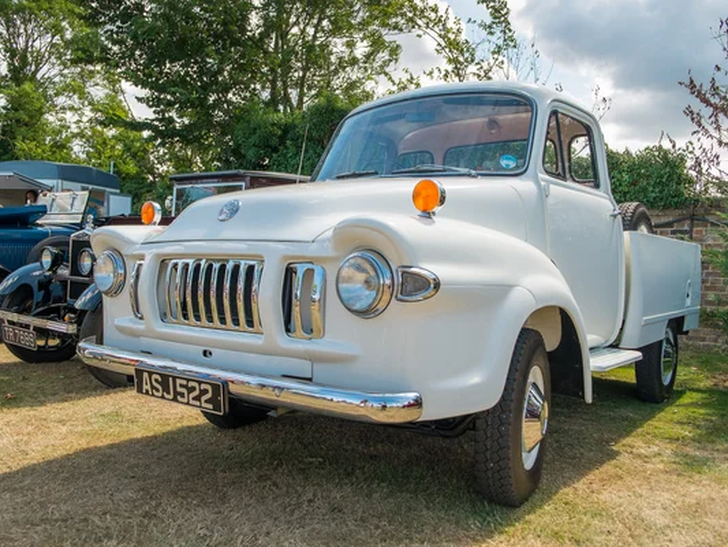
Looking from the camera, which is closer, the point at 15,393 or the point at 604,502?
the point at 604,502

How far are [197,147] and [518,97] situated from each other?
1349cm

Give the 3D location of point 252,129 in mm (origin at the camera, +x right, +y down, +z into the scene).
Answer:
(-2337, -3008, 13599)

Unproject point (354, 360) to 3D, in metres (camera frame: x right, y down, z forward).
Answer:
(-0.03, 0.31, 2.31)

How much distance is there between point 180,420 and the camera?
4.31 m

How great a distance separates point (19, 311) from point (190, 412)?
2832 millimetres

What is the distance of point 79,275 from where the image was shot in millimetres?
6170

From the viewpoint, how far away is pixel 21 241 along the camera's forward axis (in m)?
7.88

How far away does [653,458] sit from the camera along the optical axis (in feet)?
12.1

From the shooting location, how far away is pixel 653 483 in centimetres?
328

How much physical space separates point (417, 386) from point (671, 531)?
4.55 ft

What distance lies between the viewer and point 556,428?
4.29m

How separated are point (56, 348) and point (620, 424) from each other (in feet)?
16.5

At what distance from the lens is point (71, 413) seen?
4.49 metres

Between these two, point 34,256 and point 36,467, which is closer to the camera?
point 36,467

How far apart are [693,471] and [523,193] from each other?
1773 millimetres

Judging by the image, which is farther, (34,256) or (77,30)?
(77,30)

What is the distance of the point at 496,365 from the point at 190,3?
14.2m

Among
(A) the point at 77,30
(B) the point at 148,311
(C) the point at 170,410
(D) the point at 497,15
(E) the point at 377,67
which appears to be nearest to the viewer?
(B) the point at 148,311

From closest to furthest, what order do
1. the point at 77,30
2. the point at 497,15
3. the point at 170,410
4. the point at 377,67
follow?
the point at 170,410 < the point at 497,15 < the point at 377,67 < the point at 77,30

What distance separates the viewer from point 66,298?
20.7ft

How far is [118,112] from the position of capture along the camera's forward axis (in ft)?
68.6

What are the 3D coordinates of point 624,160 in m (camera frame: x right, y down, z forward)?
(3.63, -1.57, 8.97)
